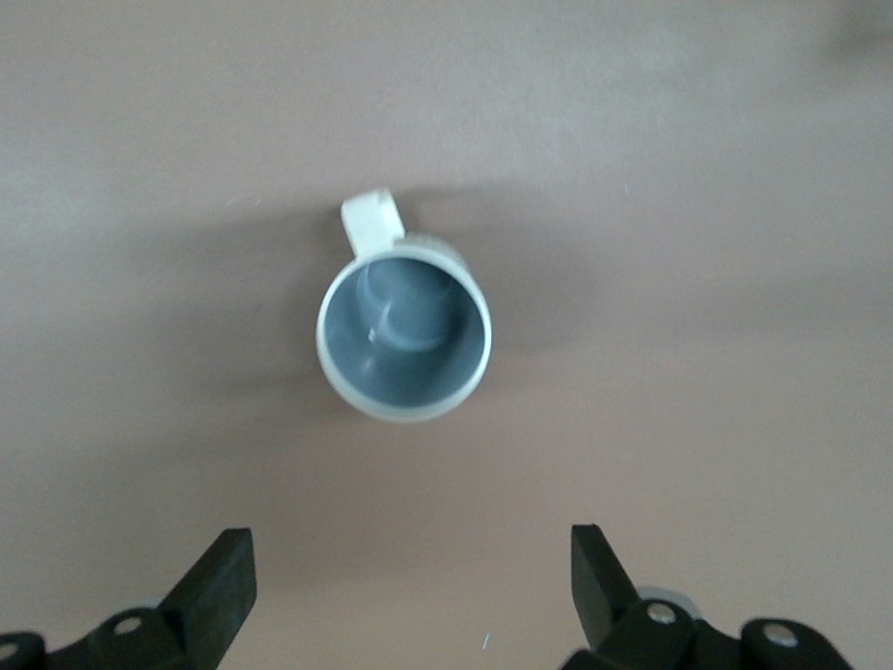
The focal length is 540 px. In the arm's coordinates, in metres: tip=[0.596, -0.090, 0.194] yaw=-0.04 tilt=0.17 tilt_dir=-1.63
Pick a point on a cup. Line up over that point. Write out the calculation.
Cup: at (405, 328)
Spot straight below the gripper: (426, 398)
Error right in the image ~ -0.017 m
Error up in the image ~ 0.009 m
Image right, in the arm's axes = (cos(yaw), sin(yaw)) = (cos(-0.04), sin(-0.04)) = (0.999, -0.040)
Image up, in the arm's axes = (-sin(yaw), cos(yaw)) = (0.040, 0.999)
Move = error right * image right + error up * image up = -0.017 * (0.999, -0.040) + 0.009 * (0.040, 0.999) = (-0.017, 0.010) m
Target = tip + move = (0.596, -0.090) + (-0.017, 0.010) = (0.579, -0.080) m
Length of the move = sqrt((-0.017)**2 + 0.010**2) = 0.01972 m
Lined up before moving (within 0.02 m)? 0.01972 < 0.02, so yes
